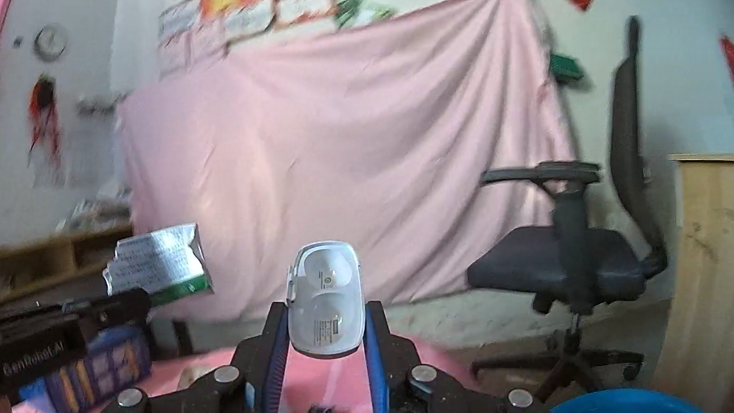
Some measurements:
is the white plastic blister case over 4.7 cm wide
Answer: no
Please give distance of the pink sheet at pixel (328, 160) from the black office chair at pixel (590, 255).
Answer: 94.1 cm
quick check: the black office chair or the pink sheet closer to cam?
Answer: the black office chair
Depth of the white plastic blister case from the viewer?
Answer: 11.5 cm
